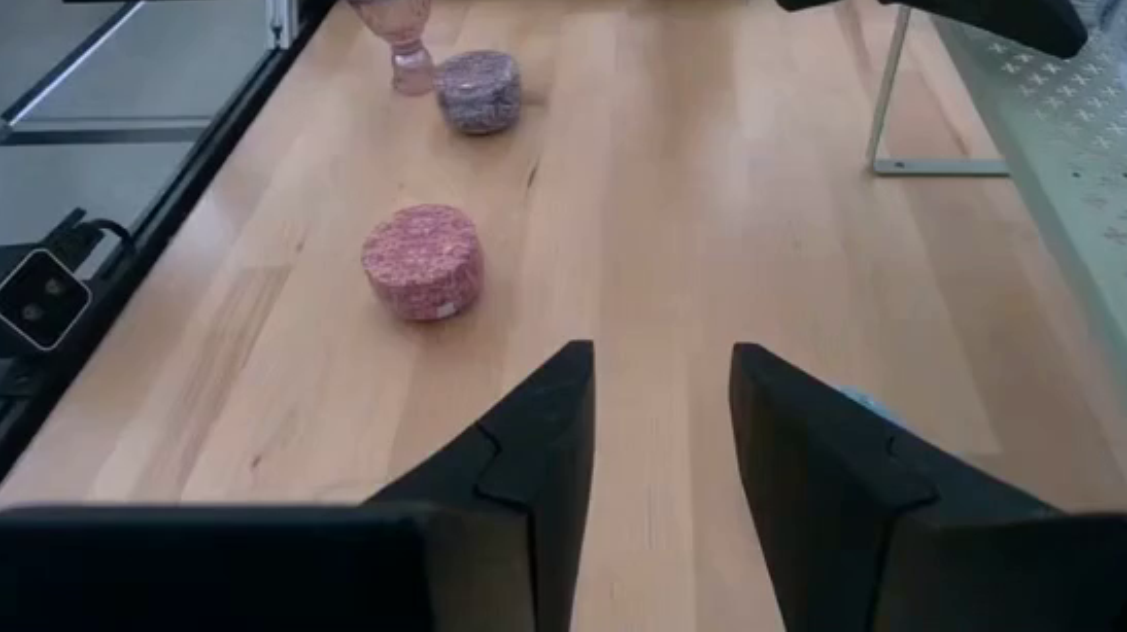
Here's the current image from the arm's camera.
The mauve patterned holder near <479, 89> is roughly 5.7 centimeters across.
